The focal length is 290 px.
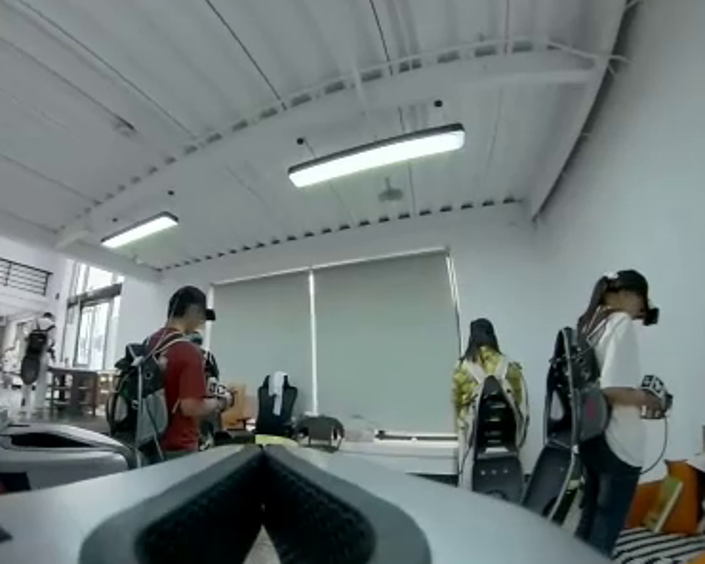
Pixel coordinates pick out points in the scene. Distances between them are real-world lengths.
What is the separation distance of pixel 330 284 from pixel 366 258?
1.911ft

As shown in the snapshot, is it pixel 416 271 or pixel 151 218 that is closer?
pixel 151 218

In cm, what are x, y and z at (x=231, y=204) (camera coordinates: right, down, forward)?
(-122.2, -83.4, 277.0)

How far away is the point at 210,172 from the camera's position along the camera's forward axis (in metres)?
2.038

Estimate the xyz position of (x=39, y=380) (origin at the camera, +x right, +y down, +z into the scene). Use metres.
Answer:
(-4.399, 1.379, 2.377)

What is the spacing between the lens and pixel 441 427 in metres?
3.010

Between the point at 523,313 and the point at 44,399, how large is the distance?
21.516 feet

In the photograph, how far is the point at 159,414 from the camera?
96.1 cm

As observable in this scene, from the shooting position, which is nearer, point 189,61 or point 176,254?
point 189,61

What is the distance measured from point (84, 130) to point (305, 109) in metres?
1.650

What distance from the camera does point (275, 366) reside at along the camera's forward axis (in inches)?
143.43

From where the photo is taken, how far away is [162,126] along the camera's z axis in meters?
1.645

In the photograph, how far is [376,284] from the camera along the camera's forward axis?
361.0 centimetres

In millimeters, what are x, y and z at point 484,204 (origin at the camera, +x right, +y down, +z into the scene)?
(1509, -865, 3259)

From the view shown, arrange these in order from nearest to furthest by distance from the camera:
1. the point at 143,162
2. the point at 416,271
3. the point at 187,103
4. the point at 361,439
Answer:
the point at 187,103 → the point at 143,162 → the point at 361,439 → the point at 416,271

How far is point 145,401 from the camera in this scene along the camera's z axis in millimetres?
941

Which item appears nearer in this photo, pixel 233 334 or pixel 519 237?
pixel 519 237

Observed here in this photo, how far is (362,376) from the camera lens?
3.366m

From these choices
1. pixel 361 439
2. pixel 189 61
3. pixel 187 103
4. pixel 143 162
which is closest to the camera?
pixel 189 61

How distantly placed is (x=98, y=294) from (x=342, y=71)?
19.482ft

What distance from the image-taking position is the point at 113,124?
1.471 m

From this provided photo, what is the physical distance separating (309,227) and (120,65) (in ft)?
8.467

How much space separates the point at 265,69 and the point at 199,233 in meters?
2.384
